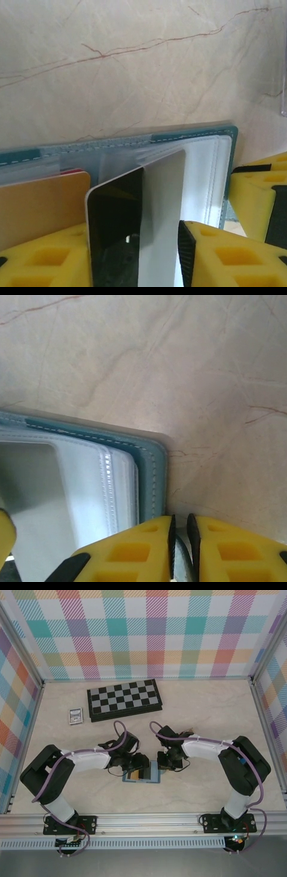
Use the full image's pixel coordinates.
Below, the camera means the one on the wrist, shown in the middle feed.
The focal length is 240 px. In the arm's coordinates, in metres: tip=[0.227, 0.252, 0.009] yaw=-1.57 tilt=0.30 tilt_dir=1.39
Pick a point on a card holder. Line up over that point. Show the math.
Card holder: pixel (149, 468)
Spot straight below the gripper: (183, 527)
Offset right in the image ≈ -0.011 m
Offset up in the image ≈ 0.028 m
Image right, in the arm's axes = (cos(yaw), sin(yaw)) = (cos(-1.57), sin(-1.57)) = (0.001, -1.000)
Image up, in the arm's axes = (-sin(yaw), cos(yaw)) = (1.000, 0.001)
Move = offset right * image right + offset up * image up = -0.011 * (0.001, -1.000) + 0.028 * (1.000, 0.001) = (0.028, 0.011) m
New position = tip + move = (0.227, 0.252) + (0.028, 0.011) = (0.255, 0.263) m
Length of the move = sqrt(0.028^2 + 0.011^2) = 0.030 m
Lined up before moving (within 0.02 m)? 0.030 >= 0.02, so no
